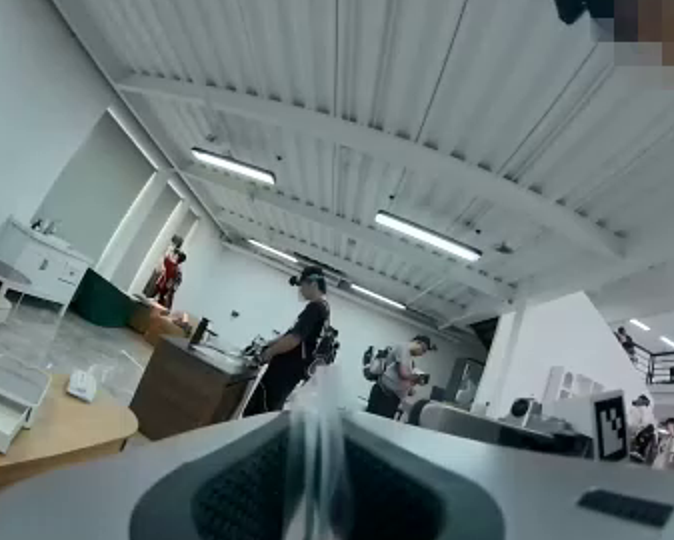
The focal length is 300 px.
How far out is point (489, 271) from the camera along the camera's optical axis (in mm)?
4224

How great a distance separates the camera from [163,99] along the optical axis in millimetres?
3209

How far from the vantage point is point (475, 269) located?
4.351 m

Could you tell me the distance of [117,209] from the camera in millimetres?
3998

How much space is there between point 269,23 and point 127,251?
440.2 centimetres

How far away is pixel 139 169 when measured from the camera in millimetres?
4134

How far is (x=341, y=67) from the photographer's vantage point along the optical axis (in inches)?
81.41

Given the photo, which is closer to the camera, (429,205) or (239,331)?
(429,205)

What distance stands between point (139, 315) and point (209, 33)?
4308mm

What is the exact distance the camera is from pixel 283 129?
10.064ft

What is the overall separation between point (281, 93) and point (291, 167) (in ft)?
4.067

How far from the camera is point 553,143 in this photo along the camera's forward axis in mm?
1936

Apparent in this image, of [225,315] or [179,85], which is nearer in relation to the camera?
[179,85]

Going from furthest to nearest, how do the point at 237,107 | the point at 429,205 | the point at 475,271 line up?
1. the point at 475,271
2. the point at 429,205
3. the point at 237,107

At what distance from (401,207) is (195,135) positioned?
305.4 cm

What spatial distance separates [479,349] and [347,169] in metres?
4.484

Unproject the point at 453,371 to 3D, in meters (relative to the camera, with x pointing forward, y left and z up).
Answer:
(5.473, -2.222, -1.912)

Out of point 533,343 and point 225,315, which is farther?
point 225,315

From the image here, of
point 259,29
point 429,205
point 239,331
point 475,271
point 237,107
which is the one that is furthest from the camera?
point 239,331

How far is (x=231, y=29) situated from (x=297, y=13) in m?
0.660

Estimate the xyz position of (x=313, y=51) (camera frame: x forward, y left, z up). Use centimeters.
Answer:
(199.9, 15.3, 167.3)

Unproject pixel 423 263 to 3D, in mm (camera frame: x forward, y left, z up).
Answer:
(4442, -1280, 104)

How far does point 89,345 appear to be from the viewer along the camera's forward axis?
270.5cm
